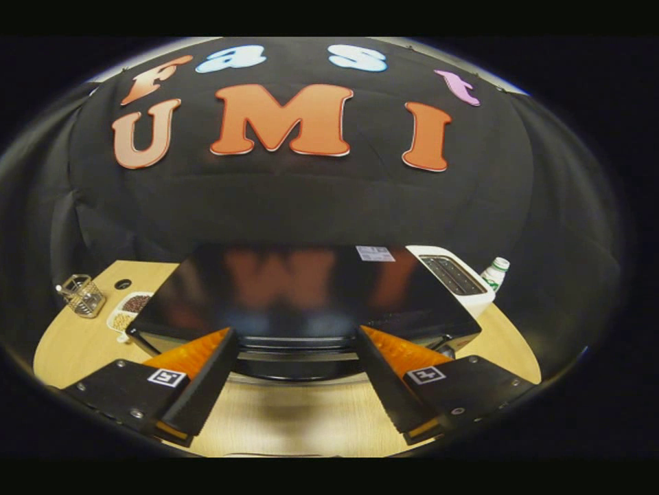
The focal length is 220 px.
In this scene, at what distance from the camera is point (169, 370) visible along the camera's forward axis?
0.208 ft

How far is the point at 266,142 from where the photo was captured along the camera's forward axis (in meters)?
0.461

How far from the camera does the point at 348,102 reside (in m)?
0.422

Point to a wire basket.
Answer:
(82, 295)

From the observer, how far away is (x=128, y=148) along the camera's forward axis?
387 millimetres

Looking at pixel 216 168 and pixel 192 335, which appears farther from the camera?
pixel 216 168

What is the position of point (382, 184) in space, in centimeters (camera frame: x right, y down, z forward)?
(13.8, -18.4, 54.9)

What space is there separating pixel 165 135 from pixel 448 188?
79.1cm

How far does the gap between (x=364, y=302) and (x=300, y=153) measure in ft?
1.422

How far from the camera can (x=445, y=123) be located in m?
0.458

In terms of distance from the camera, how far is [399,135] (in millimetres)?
478

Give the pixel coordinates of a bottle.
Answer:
(495, 271)

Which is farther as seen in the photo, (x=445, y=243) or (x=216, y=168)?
(x=445, y=243)

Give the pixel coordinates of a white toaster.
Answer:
(456, 275)

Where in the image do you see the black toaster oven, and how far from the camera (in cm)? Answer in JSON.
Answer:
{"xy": [298, 292], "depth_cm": 20.9}

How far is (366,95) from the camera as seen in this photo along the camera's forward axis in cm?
41.2

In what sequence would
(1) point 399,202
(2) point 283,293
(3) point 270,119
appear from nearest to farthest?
(2) point 283,293 < (3) point 270,119 < (1) point 399,202

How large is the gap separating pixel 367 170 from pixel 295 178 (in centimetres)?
17.9

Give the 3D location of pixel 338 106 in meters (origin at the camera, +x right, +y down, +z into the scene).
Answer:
(0.035, -0.374, 0.424)

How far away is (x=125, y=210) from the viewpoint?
0.504 metres

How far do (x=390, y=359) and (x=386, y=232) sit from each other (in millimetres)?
560
